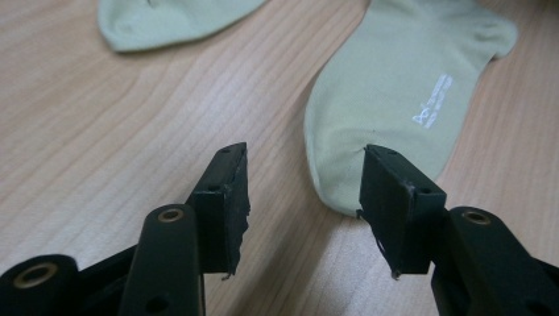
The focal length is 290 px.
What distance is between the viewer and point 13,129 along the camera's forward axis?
122mm

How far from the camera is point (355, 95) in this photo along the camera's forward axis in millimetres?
152

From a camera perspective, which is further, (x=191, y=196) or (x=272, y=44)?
(x=272, y=44)

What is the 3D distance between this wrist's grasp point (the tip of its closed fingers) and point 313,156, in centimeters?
1.6

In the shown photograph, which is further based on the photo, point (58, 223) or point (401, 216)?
point (58, 223)

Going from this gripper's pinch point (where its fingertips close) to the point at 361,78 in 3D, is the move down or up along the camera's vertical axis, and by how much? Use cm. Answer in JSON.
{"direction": "up", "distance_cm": 5.2}

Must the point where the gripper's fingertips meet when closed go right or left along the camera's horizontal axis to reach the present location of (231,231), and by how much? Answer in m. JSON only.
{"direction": "left", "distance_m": 0.022}

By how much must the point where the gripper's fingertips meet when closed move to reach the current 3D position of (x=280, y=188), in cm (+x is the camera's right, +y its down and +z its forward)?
(-0.9, 0.6, 1.3)

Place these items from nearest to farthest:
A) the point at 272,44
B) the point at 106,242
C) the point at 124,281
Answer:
1. the point at 124,281
2. the point at 106,242
3. the point at 272,44

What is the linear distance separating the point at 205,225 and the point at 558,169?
0.184 m

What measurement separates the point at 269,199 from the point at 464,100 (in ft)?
0.409

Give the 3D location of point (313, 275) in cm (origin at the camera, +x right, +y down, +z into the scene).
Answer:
(1.3, 4.7, 11.3)

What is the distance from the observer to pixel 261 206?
12.2 centimetres

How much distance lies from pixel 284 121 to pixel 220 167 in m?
0.064

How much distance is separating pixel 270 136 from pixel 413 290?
0.293 feet

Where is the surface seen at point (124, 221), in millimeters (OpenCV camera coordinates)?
(-61, 25, 113)

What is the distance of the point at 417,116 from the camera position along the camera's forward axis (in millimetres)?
148

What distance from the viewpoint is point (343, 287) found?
113 millimetres

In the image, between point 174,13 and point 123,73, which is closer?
point 123,73

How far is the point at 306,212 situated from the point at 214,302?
50 mm

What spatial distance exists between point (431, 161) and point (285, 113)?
0.247ft

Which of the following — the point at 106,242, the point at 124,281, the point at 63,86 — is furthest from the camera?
the point at 63,86

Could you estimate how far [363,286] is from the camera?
11.4cm

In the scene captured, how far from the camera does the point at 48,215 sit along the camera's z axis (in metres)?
0.110

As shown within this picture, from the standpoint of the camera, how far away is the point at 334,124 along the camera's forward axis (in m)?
0.140

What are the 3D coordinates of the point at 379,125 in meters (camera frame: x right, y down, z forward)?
(0.049, -0.016, 0.141)

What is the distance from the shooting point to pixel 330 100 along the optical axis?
14.7 centimetres
